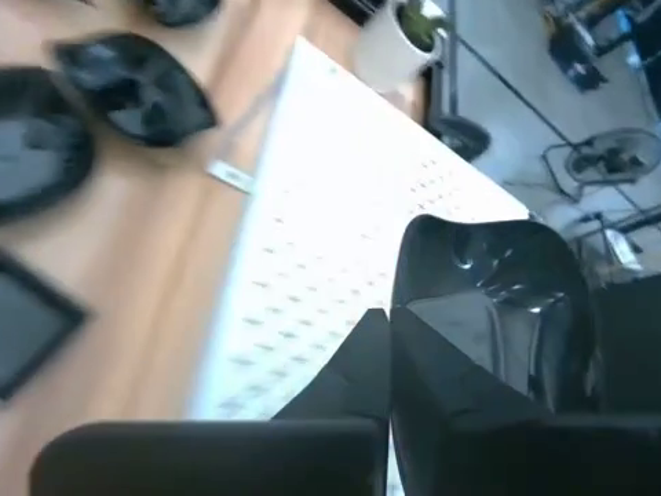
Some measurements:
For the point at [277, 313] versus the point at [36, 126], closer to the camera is the point at [277, 313].
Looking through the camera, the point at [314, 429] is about 3.5 cm away.
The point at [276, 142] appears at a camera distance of 21.4 cm.
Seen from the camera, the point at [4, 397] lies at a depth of 22.4 cm.
